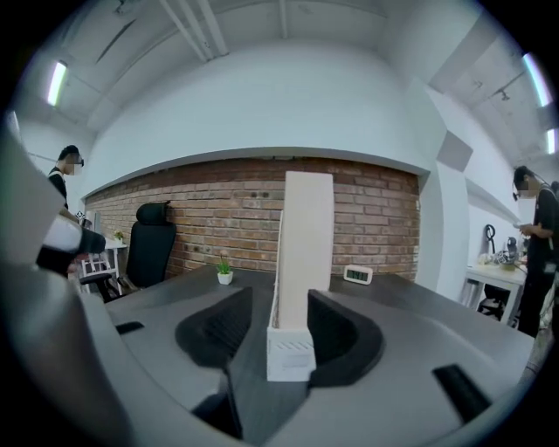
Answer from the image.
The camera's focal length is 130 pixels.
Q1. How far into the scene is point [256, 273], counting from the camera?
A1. 67.9 cm

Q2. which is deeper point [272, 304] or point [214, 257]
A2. point [214, 257]

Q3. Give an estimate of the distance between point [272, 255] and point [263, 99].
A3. 95.4 cm

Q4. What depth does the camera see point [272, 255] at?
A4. 72.9 cm

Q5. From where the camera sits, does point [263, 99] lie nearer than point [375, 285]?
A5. nope

